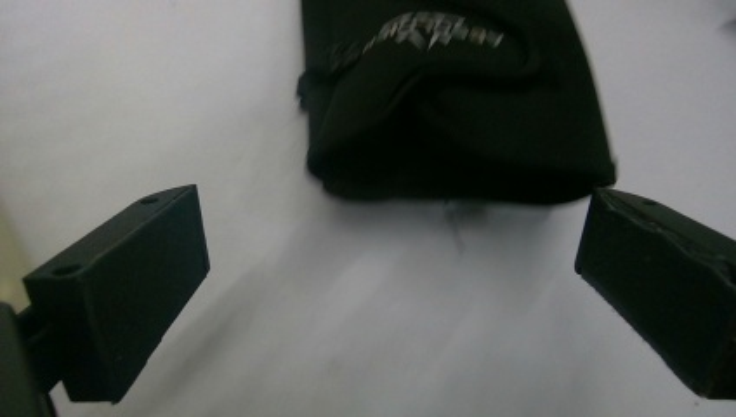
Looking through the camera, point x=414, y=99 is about 10.8 cm away.
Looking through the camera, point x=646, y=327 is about 5.5 cm away.
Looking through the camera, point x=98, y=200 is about 12.9 cm away.
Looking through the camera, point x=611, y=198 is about 6.4 cm away.
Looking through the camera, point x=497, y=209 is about 13.8 cm away.
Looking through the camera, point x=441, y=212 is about 13.5 cm away.
